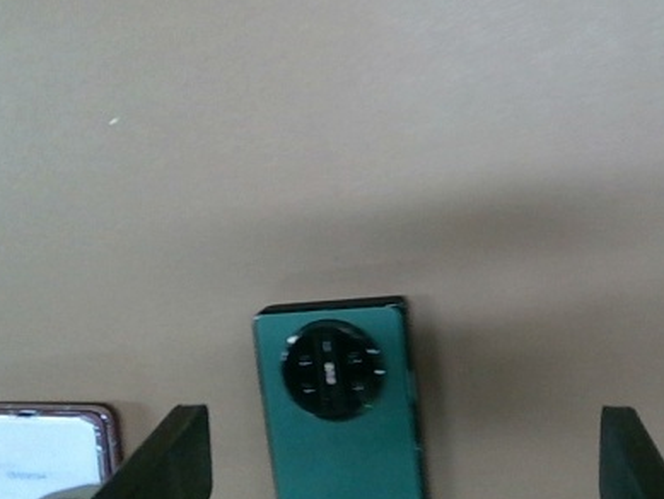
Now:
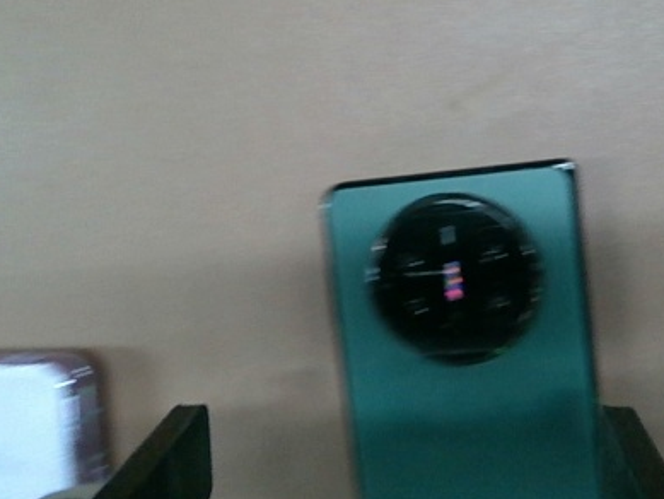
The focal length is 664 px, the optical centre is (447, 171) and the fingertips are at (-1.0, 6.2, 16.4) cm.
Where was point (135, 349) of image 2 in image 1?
[139, 404]
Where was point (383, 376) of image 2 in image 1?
[289, 426]
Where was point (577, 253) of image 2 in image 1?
[406, 359]
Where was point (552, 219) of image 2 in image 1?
[390, 338]
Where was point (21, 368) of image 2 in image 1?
[69, 417]
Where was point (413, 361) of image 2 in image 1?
[308, 417]
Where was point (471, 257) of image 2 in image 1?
[341, 360]
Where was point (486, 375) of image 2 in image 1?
[351, 430]
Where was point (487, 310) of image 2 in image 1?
[350, 391]
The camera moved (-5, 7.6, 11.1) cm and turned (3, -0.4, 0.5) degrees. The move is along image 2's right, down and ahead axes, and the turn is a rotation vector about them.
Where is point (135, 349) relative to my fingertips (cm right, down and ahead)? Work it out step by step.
Same point in image 1: (139, 404)
Lens distortion: small
Corrected for the turn = (139, 404) rotated by (-3, 0.4, -0.5) degrees = (141, 446)
Disparity in y = 446 - 349 = 97 px
Pixels from centre = 446 - 171 = 275 px
Depth = (focal length * move down - pixels from centre * move ahead) / disparity = (664 * 7.6 - 275 * 11.1) / 97 = (5046.4 - 3052.5) / 97 = 1993.9 / 97 = 20.6 cm
Right of the camera = (x - centre x) * depth / focal length = (135 - 447) * 20.6 / 664 = -9.7 cm
Down from the camera = (y - centre y) * depth / focal length = (349 - 171) * 20.6 / 664 = 5.5 cm
Offset = (right, down, depth) - fingertips = (-9.7, 5.5, 20.6) - (-1.0, 6.2, 16.4) = (-8.7, -0.7, 4.2) cm
If I closed now, would that point be between the fingertips? no
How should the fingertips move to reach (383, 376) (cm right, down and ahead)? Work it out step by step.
Same point in image 1: (289, 426)
Lens distortion: small
Corrected for the turn = (289, 426) rotated by (-3, 0.4, -0.5) degrees = (293, 468)
Disparity in y = 468 - 376 = 92 px
Pixels from centre = 468 - 171 = 297 px
Depth = (focal length * move down - pixels from centre * move ahead) / disparity = (664 * 7.6 - 297 * 11.1) / 92 = (5046.4 - 3296.7) / 92 = 1749.7 / 92 = 19.0 cm
Right of the camera = (x - centre x) * depth / focal length = (383 - 447) * 19.0 / 664 = -1.8 cm
Down from the camera = (y - centre y) * depth / focal length = (376 - 171) * 19.0 / 664 = 5.9 cm
Offset = (right, down, depth) - fingertips = (-1.8, 5.9, 19.0) - (-1.0, 6.2, 16.4) = (-0.8, -0.3, 2.6) cm
If I closed now, would that point be between the fingertips? no
